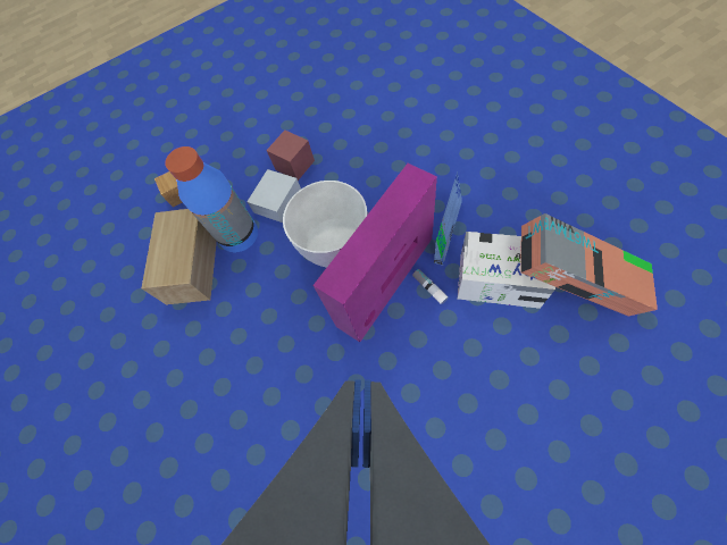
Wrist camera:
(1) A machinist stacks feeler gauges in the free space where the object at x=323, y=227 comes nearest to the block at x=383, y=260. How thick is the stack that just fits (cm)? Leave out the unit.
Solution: 1.7
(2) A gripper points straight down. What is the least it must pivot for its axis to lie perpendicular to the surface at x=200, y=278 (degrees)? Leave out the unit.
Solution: 90
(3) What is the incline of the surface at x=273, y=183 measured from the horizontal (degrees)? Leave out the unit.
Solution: 0
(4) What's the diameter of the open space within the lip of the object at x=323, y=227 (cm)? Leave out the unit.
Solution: 8.4
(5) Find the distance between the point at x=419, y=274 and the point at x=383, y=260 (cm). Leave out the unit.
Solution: 9.4
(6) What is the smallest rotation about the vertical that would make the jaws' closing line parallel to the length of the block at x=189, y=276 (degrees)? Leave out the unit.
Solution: 85
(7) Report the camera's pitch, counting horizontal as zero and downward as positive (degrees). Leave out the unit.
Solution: 64
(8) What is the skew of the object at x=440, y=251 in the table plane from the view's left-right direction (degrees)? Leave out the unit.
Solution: 71
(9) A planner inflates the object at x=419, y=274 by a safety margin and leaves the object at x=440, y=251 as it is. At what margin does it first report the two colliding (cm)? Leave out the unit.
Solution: 1.8
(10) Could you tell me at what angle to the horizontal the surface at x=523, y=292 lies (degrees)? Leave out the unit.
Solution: 90
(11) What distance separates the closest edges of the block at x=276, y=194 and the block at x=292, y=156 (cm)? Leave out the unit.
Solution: 1.1
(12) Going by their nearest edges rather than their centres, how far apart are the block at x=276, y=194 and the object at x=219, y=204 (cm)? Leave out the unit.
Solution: 0.9
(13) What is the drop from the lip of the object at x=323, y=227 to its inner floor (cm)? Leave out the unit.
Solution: 5.6
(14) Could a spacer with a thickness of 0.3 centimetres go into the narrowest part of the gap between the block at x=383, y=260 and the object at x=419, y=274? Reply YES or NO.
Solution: YES.
